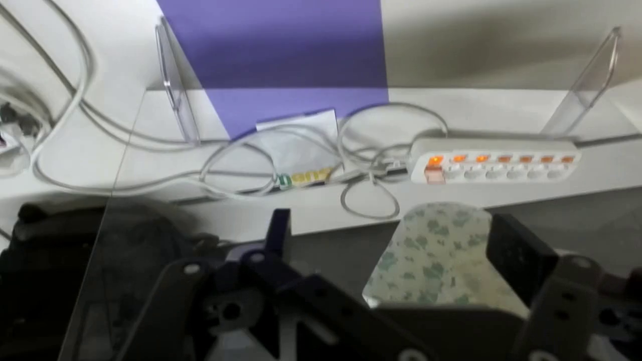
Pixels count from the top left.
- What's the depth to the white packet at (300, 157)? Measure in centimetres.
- 62.8cm
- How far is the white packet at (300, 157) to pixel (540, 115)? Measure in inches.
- 16.4in
